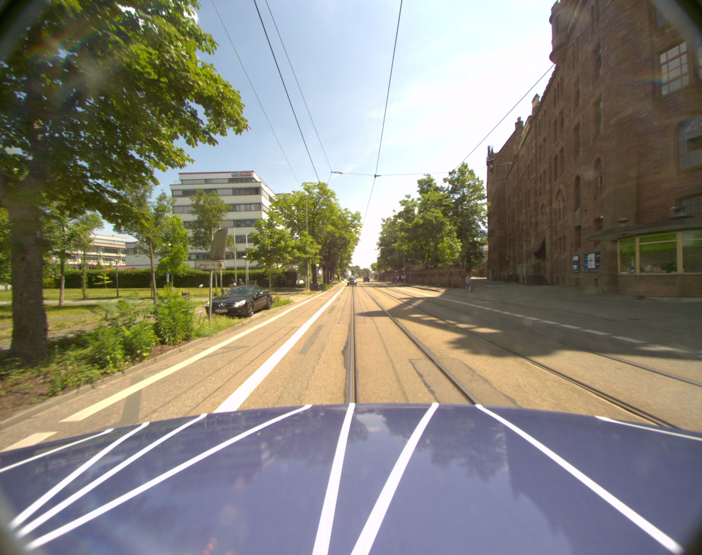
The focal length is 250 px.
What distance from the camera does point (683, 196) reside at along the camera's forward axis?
38.3 feet

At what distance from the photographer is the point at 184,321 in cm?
653

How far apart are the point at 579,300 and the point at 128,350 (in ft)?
60.9

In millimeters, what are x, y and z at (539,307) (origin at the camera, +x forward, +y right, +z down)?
(12085, 9190, 1312)

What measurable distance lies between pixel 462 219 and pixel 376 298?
31.1 meters

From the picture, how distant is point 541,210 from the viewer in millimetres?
27718

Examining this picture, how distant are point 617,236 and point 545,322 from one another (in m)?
6.60

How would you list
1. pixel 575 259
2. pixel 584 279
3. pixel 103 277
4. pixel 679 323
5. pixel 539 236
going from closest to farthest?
pixel 679 323, pixel 584 279, pixel 575 259, pixel 539 236, pixel 103 277

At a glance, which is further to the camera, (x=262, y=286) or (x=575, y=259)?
(x=262, y=286)

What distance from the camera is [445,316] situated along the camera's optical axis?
10.0 metres

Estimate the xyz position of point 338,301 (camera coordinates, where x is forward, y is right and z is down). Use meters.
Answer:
(17.55, -0.98, 1.48)

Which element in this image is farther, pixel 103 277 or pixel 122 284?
pixel 122 284

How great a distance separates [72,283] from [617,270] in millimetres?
66810

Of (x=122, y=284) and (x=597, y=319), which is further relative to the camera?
(x=122, y=284)

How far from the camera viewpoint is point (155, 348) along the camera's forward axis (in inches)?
210

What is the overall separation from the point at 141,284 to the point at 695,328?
187 feet

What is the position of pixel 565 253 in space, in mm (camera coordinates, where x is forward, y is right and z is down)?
(22222, 19187, -2421)

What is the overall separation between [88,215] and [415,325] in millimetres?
8607

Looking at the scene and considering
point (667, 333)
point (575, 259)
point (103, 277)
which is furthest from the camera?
point (103, 277)

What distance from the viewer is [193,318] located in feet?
20.1

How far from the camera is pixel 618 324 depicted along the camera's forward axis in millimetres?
7781

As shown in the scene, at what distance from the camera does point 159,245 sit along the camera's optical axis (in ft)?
74.5

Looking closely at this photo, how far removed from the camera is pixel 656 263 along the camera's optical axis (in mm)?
12184
